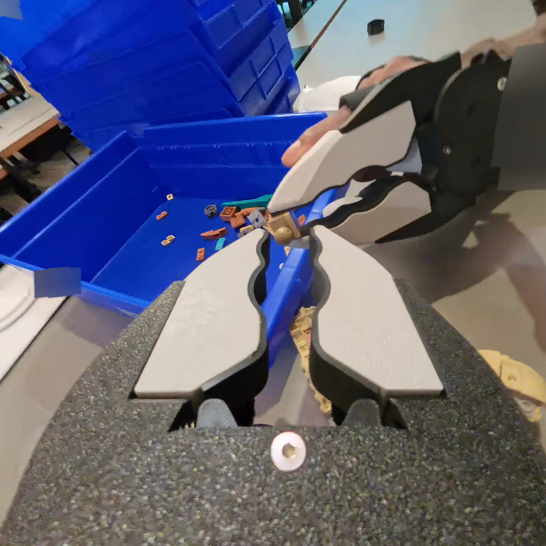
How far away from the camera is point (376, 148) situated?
0.487 ft

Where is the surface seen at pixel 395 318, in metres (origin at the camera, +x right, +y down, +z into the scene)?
(0.034, 0.012, 0.079)

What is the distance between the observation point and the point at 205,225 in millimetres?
373

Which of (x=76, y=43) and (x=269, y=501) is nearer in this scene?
(x=269, y=501)

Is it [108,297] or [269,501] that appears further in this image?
[108,297]

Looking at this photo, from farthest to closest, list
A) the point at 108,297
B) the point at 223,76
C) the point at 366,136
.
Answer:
the point at 223,76 > the point at 108,297 > the point at 366,136

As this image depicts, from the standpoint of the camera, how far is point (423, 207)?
0.561 ft

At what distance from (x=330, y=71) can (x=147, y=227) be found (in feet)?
2.02

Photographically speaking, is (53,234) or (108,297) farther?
(53,234)

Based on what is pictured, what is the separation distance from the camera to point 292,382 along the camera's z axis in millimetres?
224

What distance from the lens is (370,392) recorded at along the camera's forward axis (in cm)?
6.4

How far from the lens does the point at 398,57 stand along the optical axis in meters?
0.18

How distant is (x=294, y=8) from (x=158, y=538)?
63.96 inches

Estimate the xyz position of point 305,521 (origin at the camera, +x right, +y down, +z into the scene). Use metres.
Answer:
(0.005, 0.035, 0.045)

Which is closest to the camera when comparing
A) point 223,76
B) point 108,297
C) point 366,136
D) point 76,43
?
point 366,136

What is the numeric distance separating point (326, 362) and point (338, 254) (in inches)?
1.81

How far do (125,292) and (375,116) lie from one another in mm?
313

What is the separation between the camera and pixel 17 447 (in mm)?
269

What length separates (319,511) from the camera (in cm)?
4.5

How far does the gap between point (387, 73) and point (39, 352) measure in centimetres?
41.2

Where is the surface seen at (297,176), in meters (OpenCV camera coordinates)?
(0.014, -0.053, 0.153)

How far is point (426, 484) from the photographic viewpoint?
4.7 cm

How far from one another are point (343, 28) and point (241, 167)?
0.94 meters
